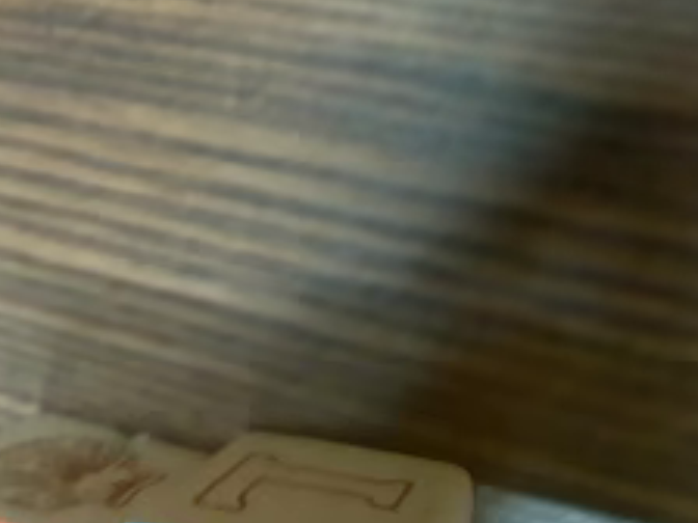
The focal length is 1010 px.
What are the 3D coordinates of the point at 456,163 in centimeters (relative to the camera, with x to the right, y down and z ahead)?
(1.2, -1.1, 11.2)

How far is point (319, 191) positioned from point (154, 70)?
0.083 ft

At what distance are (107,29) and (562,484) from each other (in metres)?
0.076

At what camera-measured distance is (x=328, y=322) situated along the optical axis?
12.0 cm

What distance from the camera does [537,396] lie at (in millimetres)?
114

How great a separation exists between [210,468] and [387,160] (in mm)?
41

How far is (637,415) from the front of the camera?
111mm

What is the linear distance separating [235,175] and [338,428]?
33 mm

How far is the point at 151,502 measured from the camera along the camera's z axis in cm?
10.4

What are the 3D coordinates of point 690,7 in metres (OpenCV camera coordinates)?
(0.033, -0.025, 0.103)

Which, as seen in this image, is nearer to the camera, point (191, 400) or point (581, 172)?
point (581, 172)

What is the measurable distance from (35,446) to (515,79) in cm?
7.2

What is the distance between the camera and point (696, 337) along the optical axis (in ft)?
0.352

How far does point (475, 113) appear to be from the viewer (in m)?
0.111

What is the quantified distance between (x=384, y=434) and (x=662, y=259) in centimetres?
3.8

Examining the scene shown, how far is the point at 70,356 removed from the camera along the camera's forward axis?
13.3 cm

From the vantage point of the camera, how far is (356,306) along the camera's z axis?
119 mm

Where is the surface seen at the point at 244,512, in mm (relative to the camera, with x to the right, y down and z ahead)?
(-11, 26, 102)

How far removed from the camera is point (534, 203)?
0.362 ft
